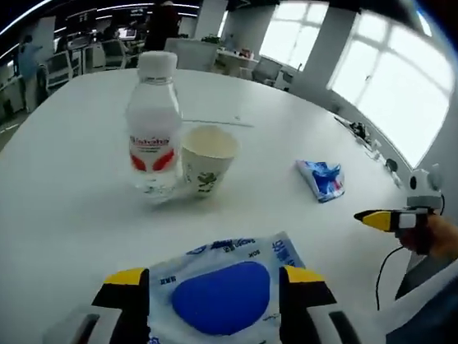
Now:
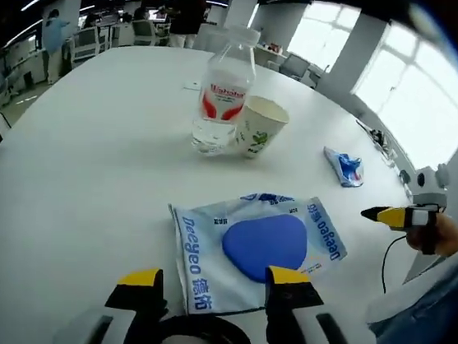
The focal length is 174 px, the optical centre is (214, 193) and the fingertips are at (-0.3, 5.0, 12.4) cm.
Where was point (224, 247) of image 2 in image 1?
[174, 305]
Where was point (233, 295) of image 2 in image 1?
out of view
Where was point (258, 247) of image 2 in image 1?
[210, 303]
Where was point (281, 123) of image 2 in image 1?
[226, 159]
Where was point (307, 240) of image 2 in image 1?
[271, 286]
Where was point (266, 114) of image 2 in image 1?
[207, 153]
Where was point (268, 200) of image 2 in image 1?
[223, 247]
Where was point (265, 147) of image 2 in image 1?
[217, 184]
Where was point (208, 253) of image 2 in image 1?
[157, 314]
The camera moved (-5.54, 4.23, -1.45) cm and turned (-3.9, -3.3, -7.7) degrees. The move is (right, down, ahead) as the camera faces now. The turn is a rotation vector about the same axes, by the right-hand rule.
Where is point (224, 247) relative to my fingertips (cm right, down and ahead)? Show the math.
In image 1: (174, 305)
Lens distortion: too large to triangulate
Depth by eye ≈ 16.3 cm
Right of the camera ≈ 1.0 cm
Down from the camera ≈ 5.2 cm
From the fingertips = (right, down, depth) - fingertips = (1.0, 5.2, 16.3) - (-0.3, 5.0, 12.4) = (1.3, 0.2, 3.9) cm
Would closing now pinch that exact spot? no
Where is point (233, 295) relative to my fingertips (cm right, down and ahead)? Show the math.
In image 1: out of view, so can't triangulate
Depth by eye ≈ 13.7 cm
Right of the camera ≈ 1.7 cm
Down from the camera ≈ 9.2 cm
From the fingertips = (right, down, depth) - fingertips = (1.7, 9.2, 13.7) - (-0.3, 5.0, 12.4) = (2.0, 4.2, 1.3) cm
Would closing now pinch that exact spot? no
